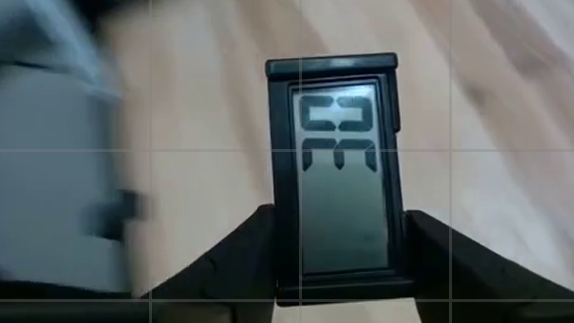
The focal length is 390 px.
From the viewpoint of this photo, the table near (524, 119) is 28.9 centimeters away.
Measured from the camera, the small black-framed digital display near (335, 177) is 10.3 centimeters away.
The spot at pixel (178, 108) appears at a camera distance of 39.2 centimeters.
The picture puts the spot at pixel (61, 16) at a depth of 43.0 centimeters.
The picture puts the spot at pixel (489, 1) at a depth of 33.0 centimeters.
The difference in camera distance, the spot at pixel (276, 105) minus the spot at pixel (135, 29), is -33.9 centimeters.
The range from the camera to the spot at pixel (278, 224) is 10.1 centimeters.
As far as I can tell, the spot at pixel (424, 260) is 8.7 centimeters from the camera.
